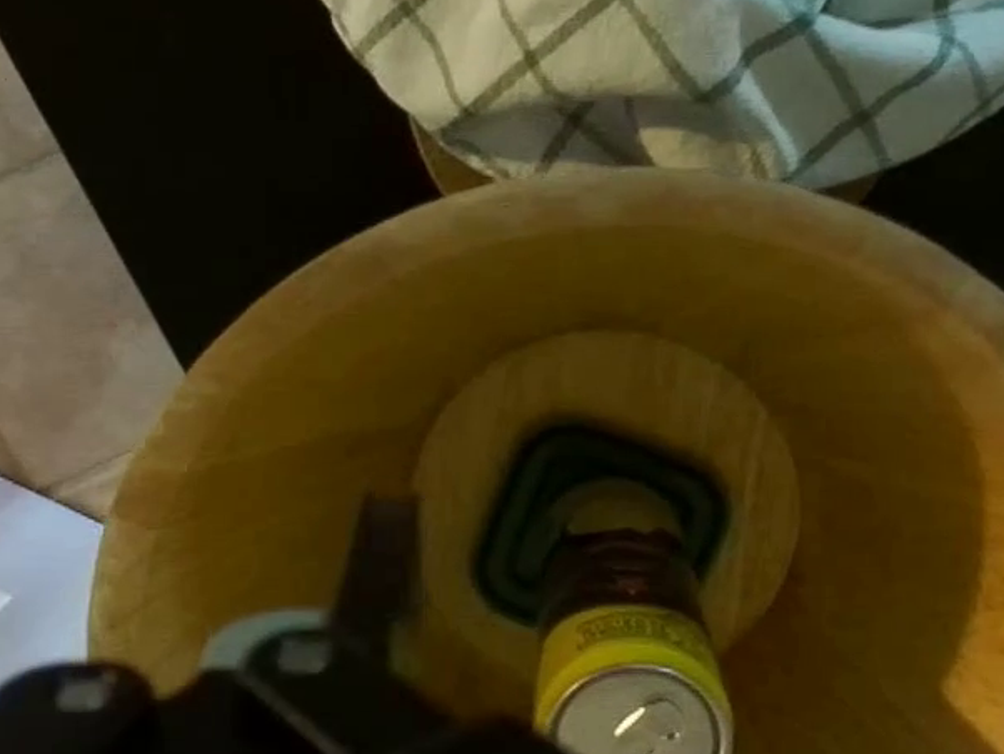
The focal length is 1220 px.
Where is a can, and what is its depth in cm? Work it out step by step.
Pixel: (634, 711)
Edge pixels: (538, 689), (709, 642)
Size in pixels = sqrt((709 - 538)^2 + (689 - 642)^2) = 177 px
Physical size ≈ 5.1 cm
Distance from the camera = focal length * physical size / size in pixels = 1220 * 5.1 / 177 = 35.2 cm
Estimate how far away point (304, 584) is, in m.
0.427
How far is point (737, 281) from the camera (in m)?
0.364
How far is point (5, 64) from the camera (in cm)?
115.3
